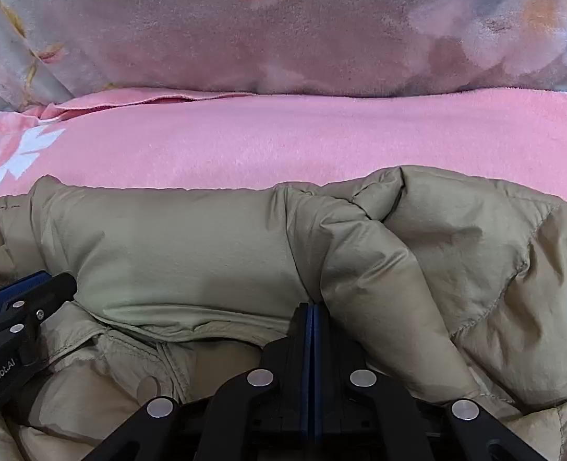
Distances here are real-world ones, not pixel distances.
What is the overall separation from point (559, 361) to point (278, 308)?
9.6 cm

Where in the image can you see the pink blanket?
(318,135)

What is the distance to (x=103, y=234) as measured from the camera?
12.5 cm

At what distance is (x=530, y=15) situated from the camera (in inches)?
5.50

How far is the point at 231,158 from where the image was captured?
0.617 ft

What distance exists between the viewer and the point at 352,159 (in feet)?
0.56

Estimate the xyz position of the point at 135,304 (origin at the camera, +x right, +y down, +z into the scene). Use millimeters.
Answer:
(-60, 29, 118)

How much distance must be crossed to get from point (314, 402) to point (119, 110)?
1.011ft

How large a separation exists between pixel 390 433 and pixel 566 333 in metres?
0.07

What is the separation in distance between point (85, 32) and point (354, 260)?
298 millimetres

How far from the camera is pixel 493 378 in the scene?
0.246ft

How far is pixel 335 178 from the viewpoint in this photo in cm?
16.1

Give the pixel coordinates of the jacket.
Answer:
(501, 250)

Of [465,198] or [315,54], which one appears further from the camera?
[315,54]

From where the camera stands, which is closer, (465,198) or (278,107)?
(465,198)

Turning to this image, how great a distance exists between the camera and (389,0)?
0.520ft

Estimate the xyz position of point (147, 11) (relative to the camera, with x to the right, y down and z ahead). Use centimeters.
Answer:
(-10.8, -16.3, 18.6)

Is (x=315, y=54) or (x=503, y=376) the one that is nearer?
(x=503, y=376)

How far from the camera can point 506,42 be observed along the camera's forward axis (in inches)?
6.60
